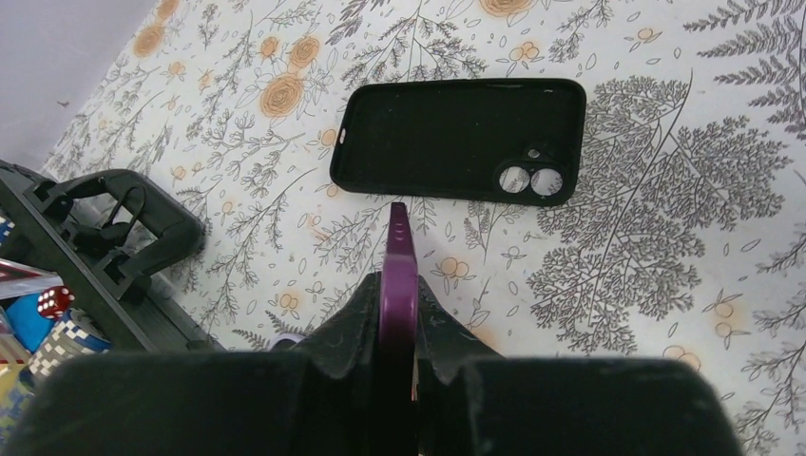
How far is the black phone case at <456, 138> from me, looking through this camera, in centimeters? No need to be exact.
25 centimeters.
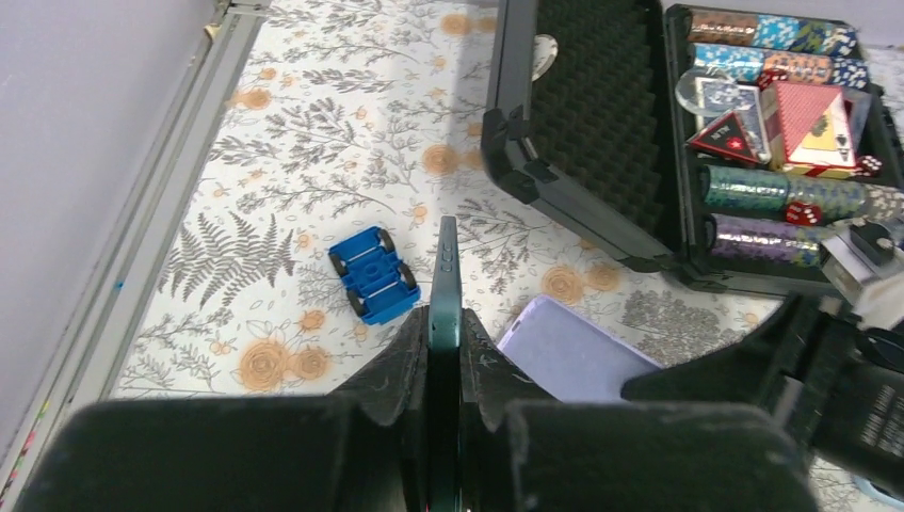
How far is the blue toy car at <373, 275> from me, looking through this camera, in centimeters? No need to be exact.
40 centimeters.
